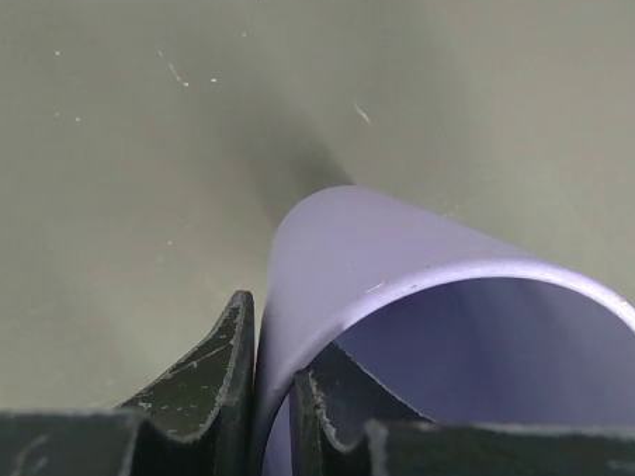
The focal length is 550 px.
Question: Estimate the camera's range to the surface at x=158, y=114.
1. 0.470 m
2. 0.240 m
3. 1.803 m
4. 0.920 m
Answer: 2

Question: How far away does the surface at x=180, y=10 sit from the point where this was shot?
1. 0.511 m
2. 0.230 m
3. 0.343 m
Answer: 2

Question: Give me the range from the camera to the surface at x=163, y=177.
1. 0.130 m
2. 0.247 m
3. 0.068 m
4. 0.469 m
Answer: 2

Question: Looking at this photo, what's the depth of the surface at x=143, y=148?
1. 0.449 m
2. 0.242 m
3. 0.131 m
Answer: 2

